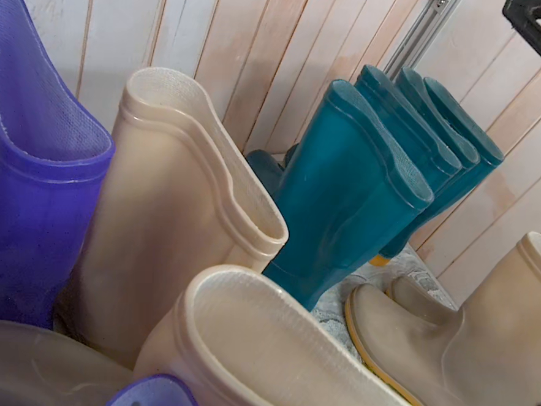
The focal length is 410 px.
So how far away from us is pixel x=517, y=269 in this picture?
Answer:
15.8 in.
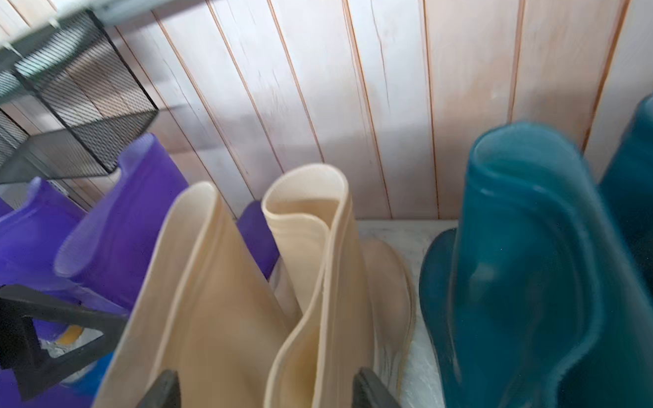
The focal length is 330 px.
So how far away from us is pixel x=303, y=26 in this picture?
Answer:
14.1 in.
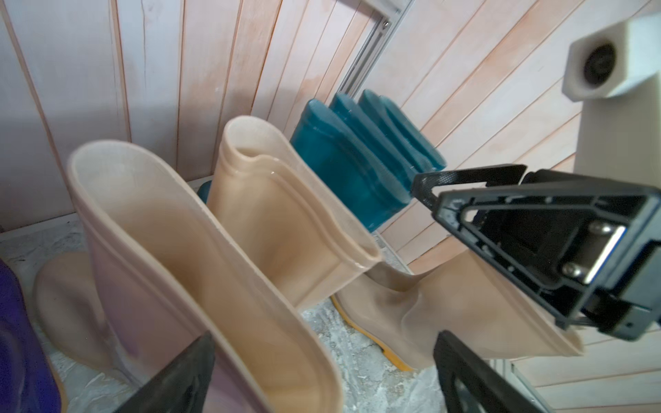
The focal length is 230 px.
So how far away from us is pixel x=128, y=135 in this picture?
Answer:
12.2 in.
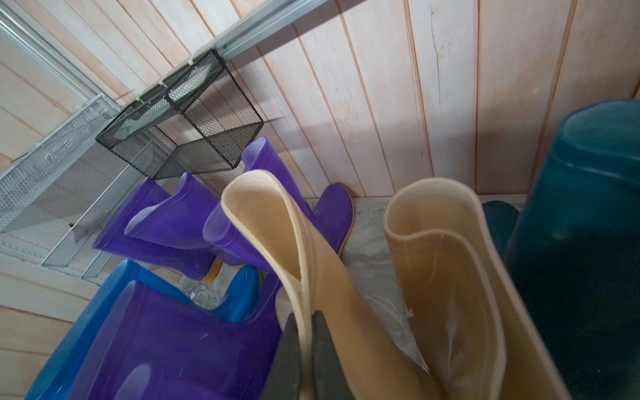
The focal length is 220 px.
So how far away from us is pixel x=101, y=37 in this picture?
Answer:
18.1 in.
